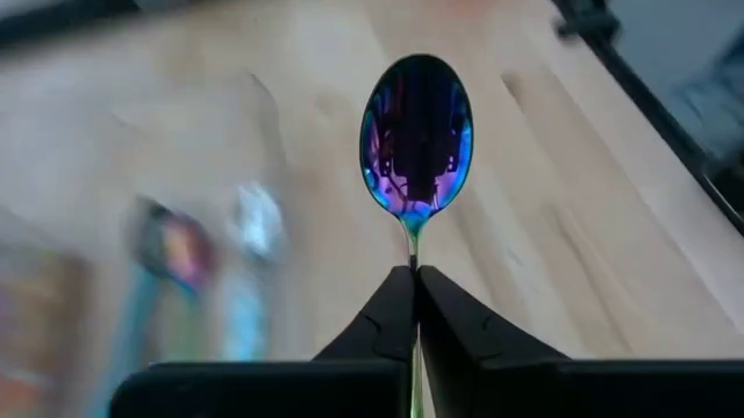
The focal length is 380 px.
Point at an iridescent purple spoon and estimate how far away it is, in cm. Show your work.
Location: (416, 122)
Edge pixels: (360, 163), (470, 163)
Span in the image = 470 − 360 = 110 px
True span ≈ 3.2 cm
Distance = focal length × true span / span in the image = 380 × 3.2 / 110 = 11.1 cm
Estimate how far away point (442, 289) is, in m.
0.087
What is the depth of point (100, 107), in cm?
37.5
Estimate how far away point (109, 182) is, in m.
0.333
